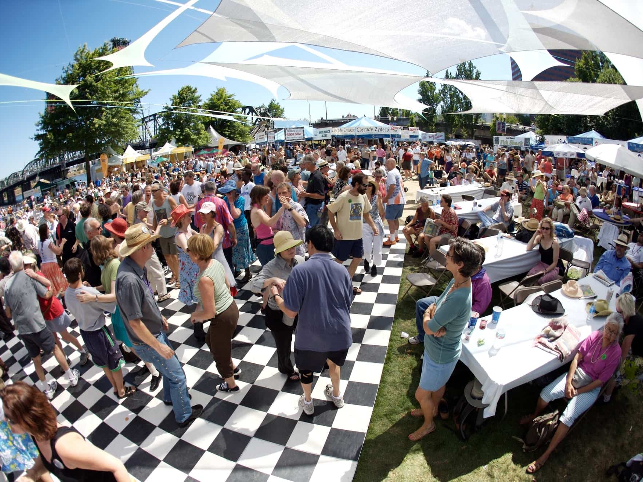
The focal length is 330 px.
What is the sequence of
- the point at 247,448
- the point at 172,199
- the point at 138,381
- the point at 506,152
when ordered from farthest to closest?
the point at 506,152 → the point at 172,199 → the point at 138,381 → the point at 247,448

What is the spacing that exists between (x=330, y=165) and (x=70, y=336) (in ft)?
25.1

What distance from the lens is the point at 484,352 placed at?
9.02 feet

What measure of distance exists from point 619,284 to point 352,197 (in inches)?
130

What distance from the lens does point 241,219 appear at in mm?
4846

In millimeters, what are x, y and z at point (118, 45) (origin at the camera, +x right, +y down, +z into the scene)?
(-3241, -3106, 5042)

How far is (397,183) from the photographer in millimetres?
6135

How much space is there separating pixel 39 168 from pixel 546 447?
31.9 meters

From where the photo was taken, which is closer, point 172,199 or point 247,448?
point 247,448

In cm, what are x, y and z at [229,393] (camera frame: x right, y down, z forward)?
(-88, 145, 306)

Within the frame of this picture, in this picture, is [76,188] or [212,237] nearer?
[212,237]

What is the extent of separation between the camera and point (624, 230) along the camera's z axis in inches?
263

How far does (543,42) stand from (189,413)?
4.86m

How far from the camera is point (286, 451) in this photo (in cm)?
251

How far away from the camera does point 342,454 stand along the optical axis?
2472 mm

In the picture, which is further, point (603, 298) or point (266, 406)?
point (603, 298)

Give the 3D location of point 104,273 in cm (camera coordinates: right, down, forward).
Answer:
(-189, 28, 274)

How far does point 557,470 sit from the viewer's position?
8.03 ft

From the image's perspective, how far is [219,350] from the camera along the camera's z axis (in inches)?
109

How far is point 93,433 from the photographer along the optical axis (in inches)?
107

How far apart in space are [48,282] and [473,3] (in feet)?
15.5

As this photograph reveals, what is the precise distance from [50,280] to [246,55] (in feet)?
14.0

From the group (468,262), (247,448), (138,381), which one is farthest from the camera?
(138,381)
